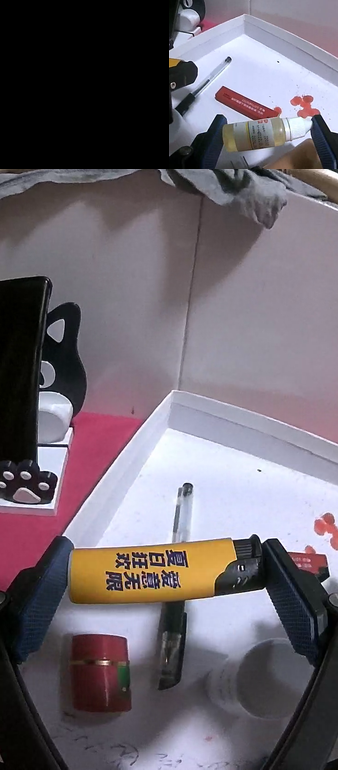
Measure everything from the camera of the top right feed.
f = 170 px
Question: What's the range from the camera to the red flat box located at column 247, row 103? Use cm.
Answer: 19.0 centimeters

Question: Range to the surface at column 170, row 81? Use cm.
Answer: 11.2 centimeters

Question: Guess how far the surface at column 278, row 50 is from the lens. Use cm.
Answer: 26.7 centimeters

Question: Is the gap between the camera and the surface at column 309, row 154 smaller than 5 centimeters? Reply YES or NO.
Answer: NO

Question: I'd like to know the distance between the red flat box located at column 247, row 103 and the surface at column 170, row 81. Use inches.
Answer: 3.8 inches

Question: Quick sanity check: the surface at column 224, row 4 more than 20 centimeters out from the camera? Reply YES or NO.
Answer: YES

